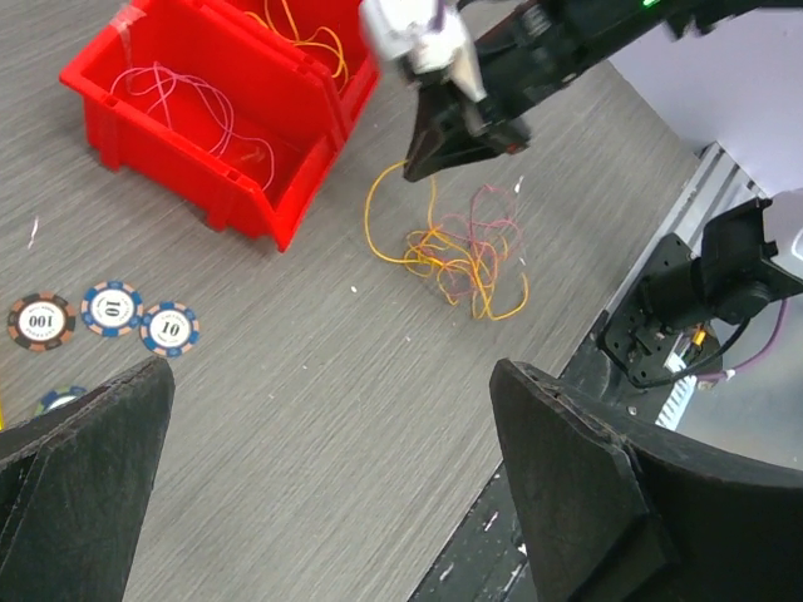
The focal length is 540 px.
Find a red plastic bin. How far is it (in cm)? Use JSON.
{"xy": [185, 38], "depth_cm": 42.1}
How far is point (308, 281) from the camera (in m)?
0.443
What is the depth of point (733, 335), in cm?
59.0
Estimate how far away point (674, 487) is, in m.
0.070
